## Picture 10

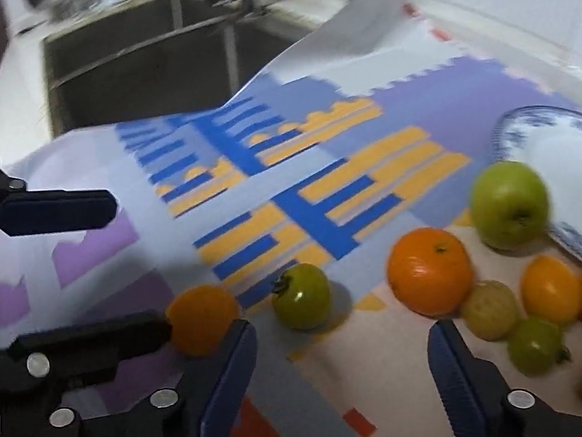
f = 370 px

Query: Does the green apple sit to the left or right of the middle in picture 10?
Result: Right
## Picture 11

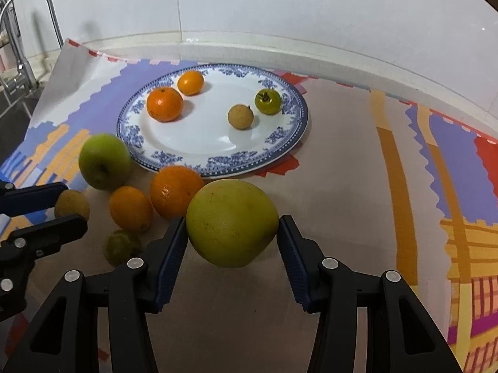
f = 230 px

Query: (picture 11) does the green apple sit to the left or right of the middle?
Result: Left
